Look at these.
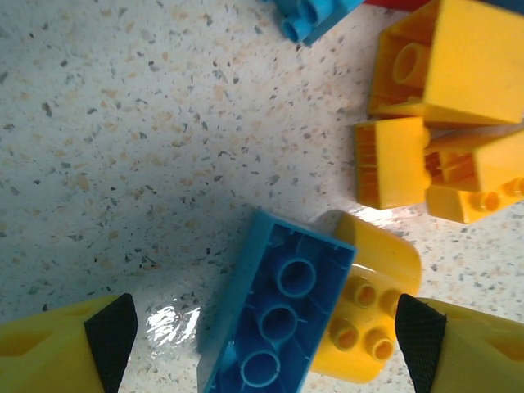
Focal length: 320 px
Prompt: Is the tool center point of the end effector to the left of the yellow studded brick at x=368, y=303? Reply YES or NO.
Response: YES.

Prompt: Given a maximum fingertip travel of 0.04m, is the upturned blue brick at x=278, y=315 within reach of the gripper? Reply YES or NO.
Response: YES.

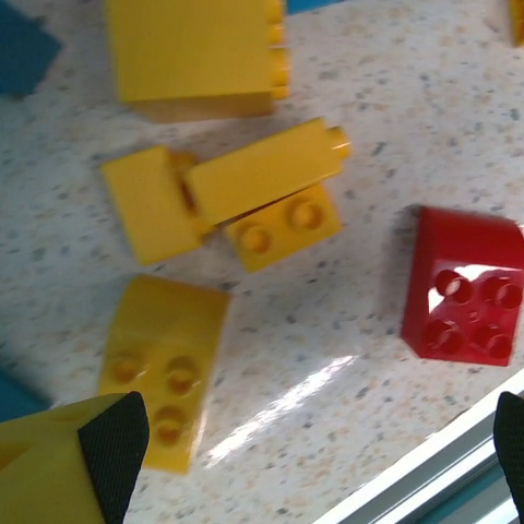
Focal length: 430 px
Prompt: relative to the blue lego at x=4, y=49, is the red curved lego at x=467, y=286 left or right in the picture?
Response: Right.

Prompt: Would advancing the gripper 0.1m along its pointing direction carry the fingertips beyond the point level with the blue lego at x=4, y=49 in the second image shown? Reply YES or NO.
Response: YES.

